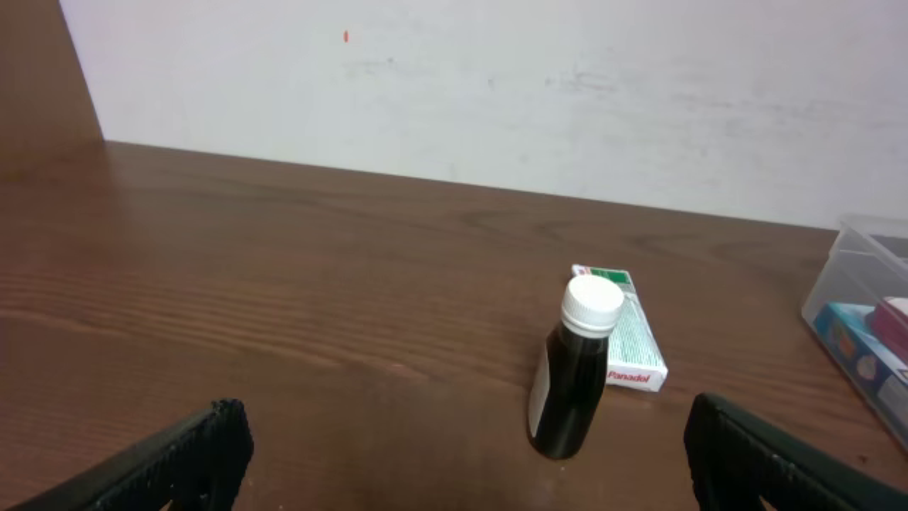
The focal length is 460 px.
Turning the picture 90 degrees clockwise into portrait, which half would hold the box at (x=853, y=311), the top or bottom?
bottom
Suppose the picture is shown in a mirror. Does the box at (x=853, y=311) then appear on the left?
yes
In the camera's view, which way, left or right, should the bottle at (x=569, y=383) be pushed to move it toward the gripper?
left
